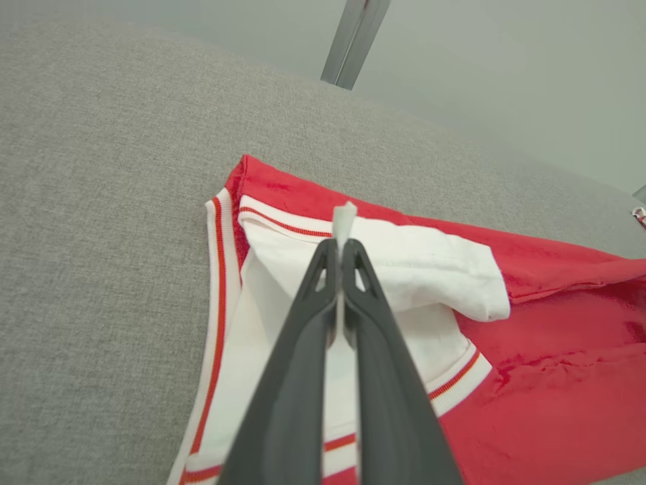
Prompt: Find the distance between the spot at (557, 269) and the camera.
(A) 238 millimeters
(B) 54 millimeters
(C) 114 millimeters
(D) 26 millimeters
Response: (A) 238 millimeters

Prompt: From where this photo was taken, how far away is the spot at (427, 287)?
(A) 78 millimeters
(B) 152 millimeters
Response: (B) 152 millimeters

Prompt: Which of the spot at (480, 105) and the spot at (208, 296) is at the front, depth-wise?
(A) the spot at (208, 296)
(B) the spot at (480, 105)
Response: (A) the spot at (208, 296)

